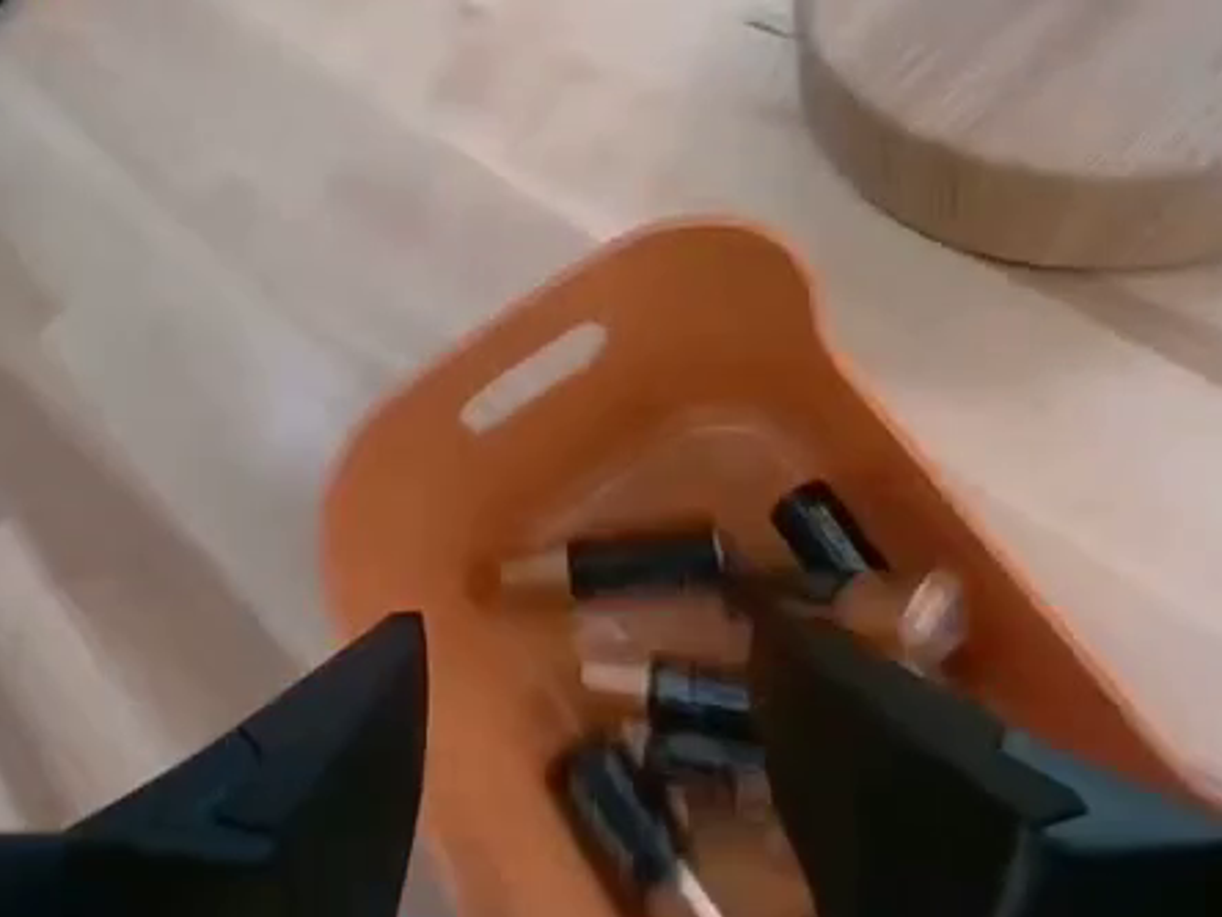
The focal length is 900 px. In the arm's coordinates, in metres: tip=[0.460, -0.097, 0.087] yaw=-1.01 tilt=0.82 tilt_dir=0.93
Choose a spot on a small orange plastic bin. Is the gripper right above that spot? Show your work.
Small orange plastic bin: at (725, 687)
Going straight down, the gripper lands at: (703, 732)
Offset right in the picture ≈ 0.004 m
Offset up in the picture ≈ 0.009 m
Picture right, in the arm's axes = (cos(yaw), sin(yaw)) = (cos(-1.01), sin(-1.01)) = (0.532, -0.847)
Picture up, in the arm's axes = (-sin(yaw), cos(yaw)) = (0.847, 0.532)
Move = offset right × picture right + offset up × picture up = 0.004 × (0.532, -0.847) + 0.009 × (0.847, 0.532) = (0.010, 0.001) m
Target = tip + move = (0.460, -0.097) + (0.010, 0.001) = (0.470, -0.096) m
Length of the move = √(0.010² + 0.001²) = 0.010 m
Lined up (within 0.02 m)? 0.010 < 0.02, so yes
